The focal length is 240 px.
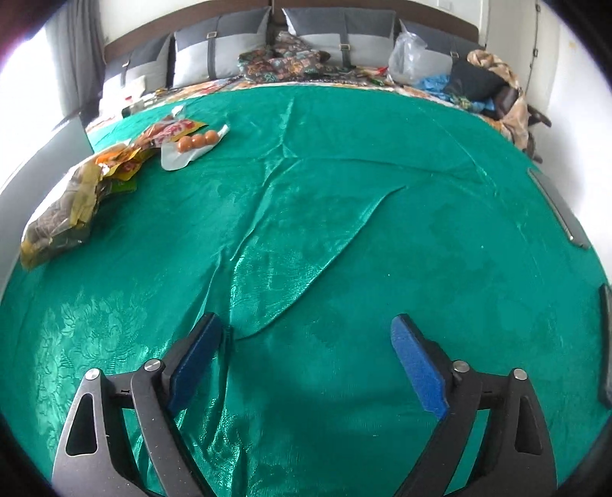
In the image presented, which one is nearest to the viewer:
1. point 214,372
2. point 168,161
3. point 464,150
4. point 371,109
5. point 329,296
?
point 214,372

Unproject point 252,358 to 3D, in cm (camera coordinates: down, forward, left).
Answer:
(5.2, 10.5, 2.5)

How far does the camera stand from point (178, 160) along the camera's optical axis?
218mm

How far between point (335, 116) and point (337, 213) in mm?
207

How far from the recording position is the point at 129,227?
0.537 feet

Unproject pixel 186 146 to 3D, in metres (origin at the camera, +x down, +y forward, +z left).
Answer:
(-0.120, 0.224, 0.132)

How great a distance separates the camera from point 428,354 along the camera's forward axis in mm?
75

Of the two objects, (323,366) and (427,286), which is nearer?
(323,366)

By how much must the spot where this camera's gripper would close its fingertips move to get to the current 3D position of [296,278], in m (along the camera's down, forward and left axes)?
(-0.022, 0.003, 0.005)

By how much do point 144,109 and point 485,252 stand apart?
4.018 ft

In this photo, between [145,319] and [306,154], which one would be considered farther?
[306,154]

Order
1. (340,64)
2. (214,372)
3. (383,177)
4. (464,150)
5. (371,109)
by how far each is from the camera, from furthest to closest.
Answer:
(340,64)
(371,109)
(464,150)
(383,177)
(214,372)

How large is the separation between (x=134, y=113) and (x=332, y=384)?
1.206 meters

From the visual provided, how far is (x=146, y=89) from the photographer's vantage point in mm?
878

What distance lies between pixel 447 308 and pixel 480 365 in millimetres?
42

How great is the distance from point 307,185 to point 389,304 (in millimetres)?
114

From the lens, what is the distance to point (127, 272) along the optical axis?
13.5cm

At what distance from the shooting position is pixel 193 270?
0.136 metres

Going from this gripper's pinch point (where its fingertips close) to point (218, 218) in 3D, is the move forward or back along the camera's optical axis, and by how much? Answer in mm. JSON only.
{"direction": "forward", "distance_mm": 36}

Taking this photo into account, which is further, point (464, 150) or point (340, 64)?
point (340, 64)

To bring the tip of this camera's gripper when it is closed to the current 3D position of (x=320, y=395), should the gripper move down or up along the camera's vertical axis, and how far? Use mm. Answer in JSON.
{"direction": "down", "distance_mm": 29}

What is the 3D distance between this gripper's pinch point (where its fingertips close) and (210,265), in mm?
65

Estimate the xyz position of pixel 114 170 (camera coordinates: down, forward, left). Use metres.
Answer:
(-0.079, 0.162, 0.180)

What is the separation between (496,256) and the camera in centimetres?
13.8

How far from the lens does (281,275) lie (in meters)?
0.134

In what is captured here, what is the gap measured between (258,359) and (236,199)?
122 mm

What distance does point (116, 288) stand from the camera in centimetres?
12.6
